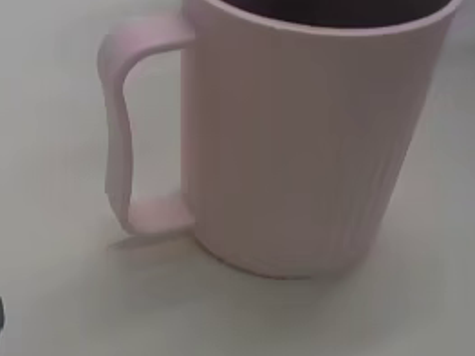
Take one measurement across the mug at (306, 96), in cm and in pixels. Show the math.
Actual size ≈ 9.2 cm
Edges: (117, 29), (411, 134)
Size in the image = √((411 - 117)² + (134 - 29)²) = 312 px
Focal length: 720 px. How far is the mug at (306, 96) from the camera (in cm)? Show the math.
Distance from the camera = focal length × actual size / size in the image = 720 × 9.2 / 312 = 21.2 cm
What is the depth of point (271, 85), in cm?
19.2
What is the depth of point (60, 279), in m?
0.243
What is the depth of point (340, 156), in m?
0.206
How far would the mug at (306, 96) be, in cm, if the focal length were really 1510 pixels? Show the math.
Distance from the camera = focal length × actual size / size in the image = 1510 × 9.2 / 312 = 44.5 cm
